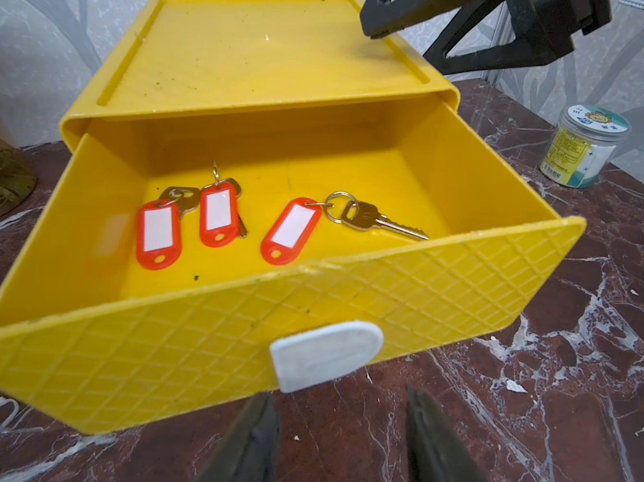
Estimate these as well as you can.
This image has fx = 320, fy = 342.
What is the distance between the camera and the quilted yellow drawer at <180, 336>?
A. 9.7 cm
B. 4.8 cm
Answer:
A
Do you know how wide the quilted yellow drawer at <180, 336> is?
A. 17.3 cm
B. 12.1 cm
Answer:
A
